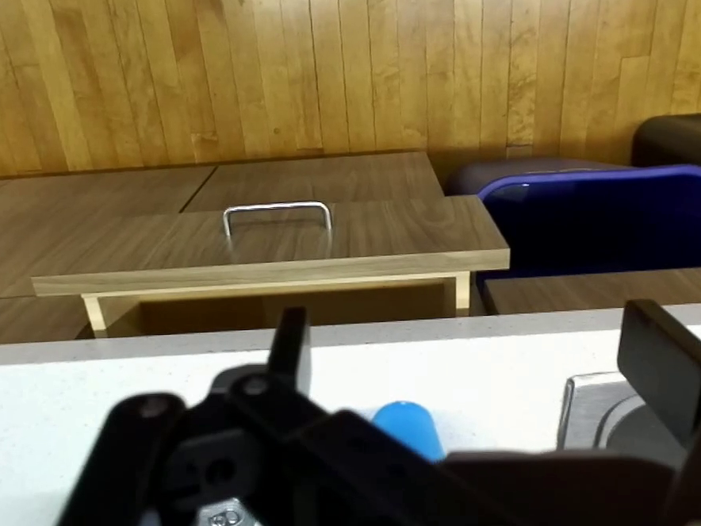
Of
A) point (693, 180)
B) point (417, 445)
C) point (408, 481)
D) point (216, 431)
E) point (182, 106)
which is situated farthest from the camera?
point (182, 106)

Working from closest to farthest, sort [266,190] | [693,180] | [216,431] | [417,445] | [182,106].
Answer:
[216,431] < [417,445] < [693,180] < [266,190] < [182,106]

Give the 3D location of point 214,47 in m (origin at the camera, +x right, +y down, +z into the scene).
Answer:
(-0.274, -0.434, 1.180)

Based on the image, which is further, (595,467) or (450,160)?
(450,160)

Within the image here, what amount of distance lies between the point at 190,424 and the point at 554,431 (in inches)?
19.72

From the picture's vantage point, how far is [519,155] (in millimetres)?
1276

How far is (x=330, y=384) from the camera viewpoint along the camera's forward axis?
1.682ft

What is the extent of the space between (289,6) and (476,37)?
0.375 meters

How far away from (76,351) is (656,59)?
1196 mm

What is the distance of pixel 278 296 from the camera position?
63.2 centimetres

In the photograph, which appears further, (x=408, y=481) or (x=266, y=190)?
(x=266, y=190)

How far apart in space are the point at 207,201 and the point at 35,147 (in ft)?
1.874

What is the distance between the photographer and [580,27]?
115.2 cm

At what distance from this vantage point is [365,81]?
1207 mm

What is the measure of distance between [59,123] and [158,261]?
2.999 ft

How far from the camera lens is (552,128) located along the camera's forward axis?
124.7cm

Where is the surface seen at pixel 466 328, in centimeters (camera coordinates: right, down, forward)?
(10.3, 5.9, 51.6)

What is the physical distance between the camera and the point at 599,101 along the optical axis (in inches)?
48.09

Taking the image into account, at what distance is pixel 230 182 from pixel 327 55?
1.117 feet

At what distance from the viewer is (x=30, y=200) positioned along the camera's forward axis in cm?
105.2

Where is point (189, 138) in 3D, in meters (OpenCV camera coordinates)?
(-0.350, -0.271, 1.273)

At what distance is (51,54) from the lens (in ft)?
3.924

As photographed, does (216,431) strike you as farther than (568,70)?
No
